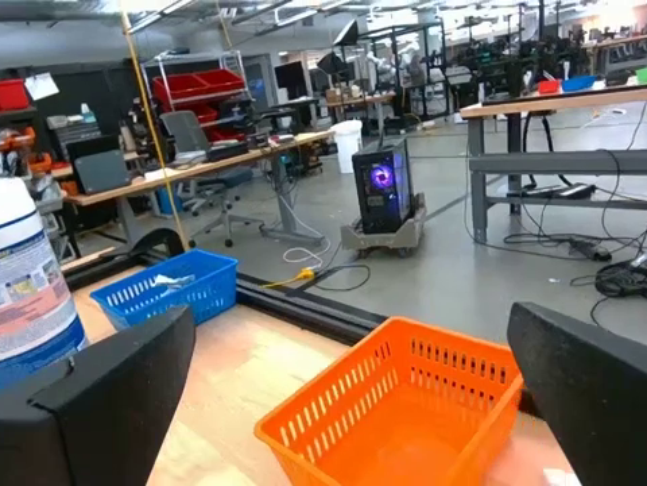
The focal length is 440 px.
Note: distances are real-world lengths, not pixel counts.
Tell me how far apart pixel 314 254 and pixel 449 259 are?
2.709 ft

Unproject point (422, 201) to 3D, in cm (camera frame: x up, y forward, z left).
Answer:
(25.8, 276.4, -62.0)

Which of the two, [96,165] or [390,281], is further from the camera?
[390,281]

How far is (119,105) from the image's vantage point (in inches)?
141.56

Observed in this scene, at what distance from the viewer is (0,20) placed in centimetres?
346.9

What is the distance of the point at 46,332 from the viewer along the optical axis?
1.100 ft

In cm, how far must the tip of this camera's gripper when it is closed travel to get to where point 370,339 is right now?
22.3

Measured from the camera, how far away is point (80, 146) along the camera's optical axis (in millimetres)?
1849

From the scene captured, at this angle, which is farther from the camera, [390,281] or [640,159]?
[390,281]

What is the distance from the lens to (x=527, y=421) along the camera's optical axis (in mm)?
302

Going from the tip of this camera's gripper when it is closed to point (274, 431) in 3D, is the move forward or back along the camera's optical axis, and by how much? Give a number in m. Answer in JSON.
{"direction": "forward", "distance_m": 0.158}

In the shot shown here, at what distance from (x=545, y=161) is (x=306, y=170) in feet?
9.182

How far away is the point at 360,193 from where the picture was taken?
98.73 inches

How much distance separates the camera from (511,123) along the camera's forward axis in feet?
8.973

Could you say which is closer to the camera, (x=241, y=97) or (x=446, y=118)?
(x=241, y=97)

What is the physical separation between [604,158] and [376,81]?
2895 millimetres

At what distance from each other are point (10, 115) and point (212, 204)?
2138 millimetres

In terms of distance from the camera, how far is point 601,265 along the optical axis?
2.047 meters

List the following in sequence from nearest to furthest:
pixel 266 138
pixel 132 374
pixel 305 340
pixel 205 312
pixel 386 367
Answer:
1. pixel 132 374
2. pixel 386 367
3. pixel 305 340
4. pixel 205 312
5. pixel 266 138

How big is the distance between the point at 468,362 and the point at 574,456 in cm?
22.7

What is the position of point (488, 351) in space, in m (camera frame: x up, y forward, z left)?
(-0.072, 0.293, -0.110)

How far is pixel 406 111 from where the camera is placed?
14.964 ft

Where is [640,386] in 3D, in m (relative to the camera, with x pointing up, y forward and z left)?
(-0.023, 0.070, -0.050)

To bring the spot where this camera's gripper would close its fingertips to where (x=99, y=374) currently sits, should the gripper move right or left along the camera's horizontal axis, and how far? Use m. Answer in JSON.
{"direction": "left", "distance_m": 0.043}

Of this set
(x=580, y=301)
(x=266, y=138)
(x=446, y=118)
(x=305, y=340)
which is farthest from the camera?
(x=446, y=118)

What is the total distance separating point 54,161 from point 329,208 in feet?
6.678

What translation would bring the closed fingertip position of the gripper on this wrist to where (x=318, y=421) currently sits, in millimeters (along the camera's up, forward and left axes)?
(-101, 181, 10)
